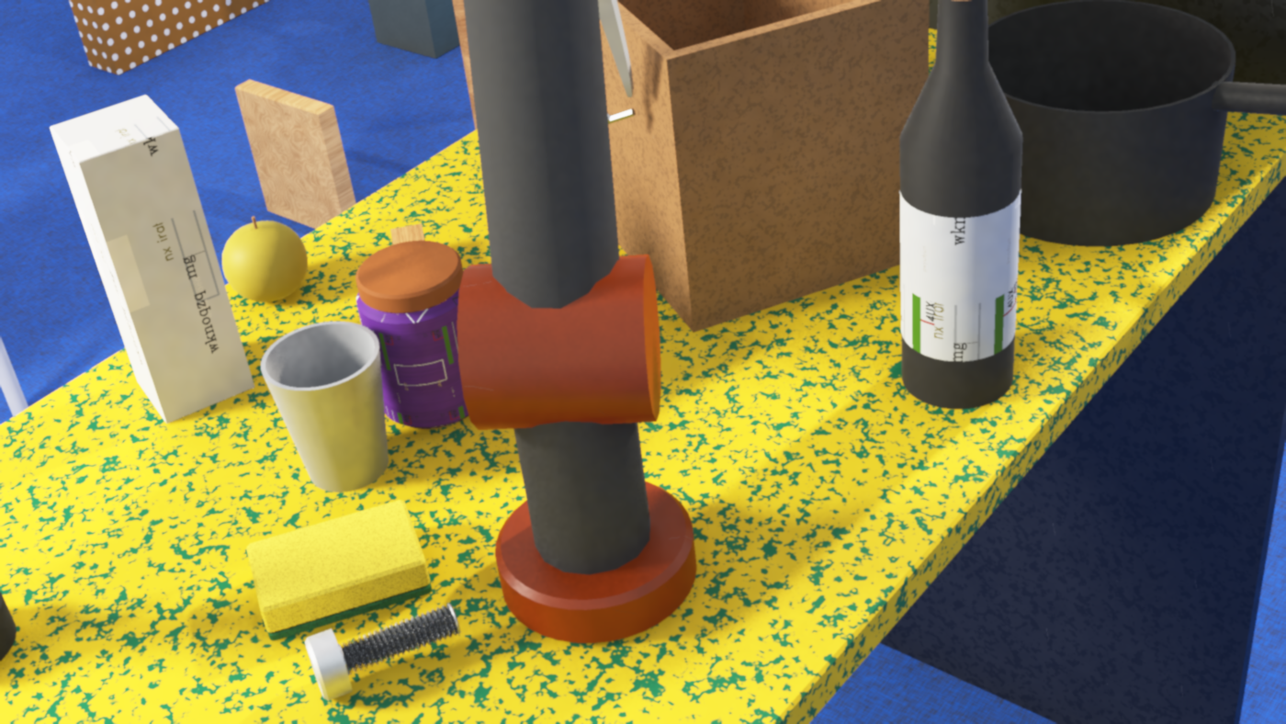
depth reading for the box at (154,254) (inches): 44.0
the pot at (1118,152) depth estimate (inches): 47.3
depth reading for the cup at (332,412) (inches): 41.4
